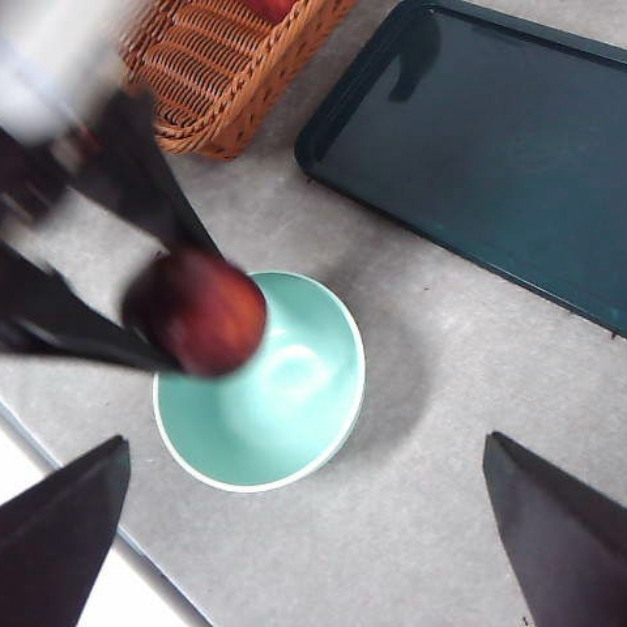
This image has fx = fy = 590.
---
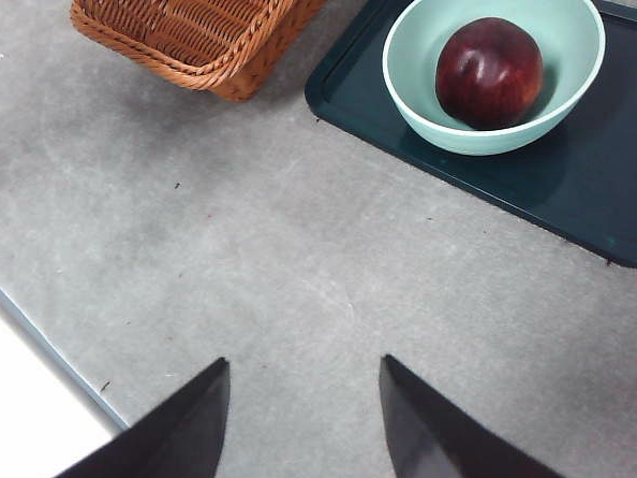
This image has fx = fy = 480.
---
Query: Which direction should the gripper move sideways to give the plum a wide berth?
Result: left
